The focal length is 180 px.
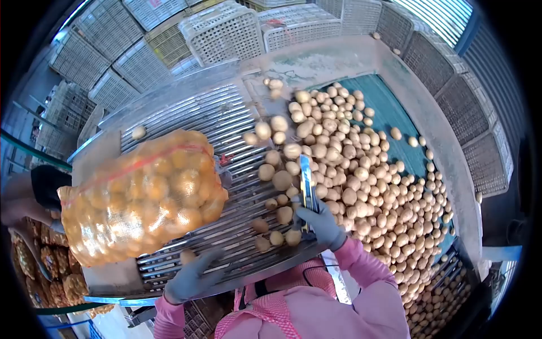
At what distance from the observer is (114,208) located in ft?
1.030

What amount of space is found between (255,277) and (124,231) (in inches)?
14.12

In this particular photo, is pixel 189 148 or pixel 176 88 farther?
pixel 176 88

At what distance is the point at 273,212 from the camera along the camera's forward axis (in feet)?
1.812

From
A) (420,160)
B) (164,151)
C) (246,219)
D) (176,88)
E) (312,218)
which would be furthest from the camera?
(420,160)

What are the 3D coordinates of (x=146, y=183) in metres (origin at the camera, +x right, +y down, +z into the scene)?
(-0.275, 0.022, 0.339)

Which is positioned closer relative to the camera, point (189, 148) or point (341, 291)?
point (189, 148)

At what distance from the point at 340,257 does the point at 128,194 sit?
1.702 feet

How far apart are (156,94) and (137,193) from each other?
19.64 inches

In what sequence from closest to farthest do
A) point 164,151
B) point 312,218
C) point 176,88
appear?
point 312,218, point 164,151, point 176,88

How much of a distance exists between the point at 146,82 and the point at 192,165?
3.591 feet

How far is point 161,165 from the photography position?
360 mm

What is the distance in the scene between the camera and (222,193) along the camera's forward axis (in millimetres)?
438

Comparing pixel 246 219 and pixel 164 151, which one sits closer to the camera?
pixel 164 151

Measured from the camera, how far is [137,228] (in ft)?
1.072

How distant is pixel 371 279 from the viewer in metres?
0.279

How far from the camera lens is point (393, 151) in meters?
0.710

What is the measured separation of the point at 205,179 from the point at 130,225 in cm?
23.3

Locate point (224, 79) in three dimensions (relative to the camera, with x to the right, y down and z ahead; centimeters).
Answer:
(-18.1, -42.5, 69.5)

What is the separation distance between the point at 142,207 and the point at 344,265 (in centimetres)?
48.1

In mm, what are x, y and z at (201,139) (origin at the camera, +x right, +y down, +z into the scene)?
(-175, -94, 455)

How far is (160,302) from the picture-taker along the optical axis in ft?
0.801

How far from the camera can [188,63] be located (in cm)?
92.9
